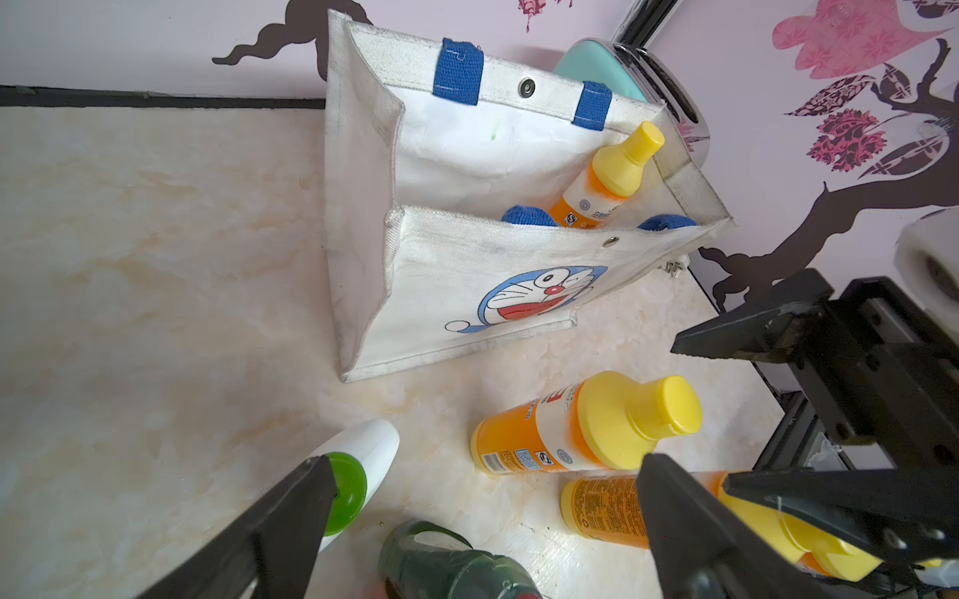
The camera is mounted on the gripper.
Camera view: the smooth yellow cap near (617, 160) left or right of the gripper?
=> Right.
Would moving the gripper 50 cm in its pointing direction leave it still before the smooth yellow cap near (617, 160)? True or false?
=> False.
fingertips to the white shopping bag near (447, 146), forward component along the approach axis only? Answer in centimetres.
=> Approx. 24.7 cm.
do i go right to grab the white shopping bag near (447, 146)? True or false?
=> False.
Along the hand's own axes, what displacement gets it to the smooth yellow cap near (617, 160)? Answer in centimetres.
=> 13.0 cm to the right / 4.4 cm up / 27.6 cm forward.
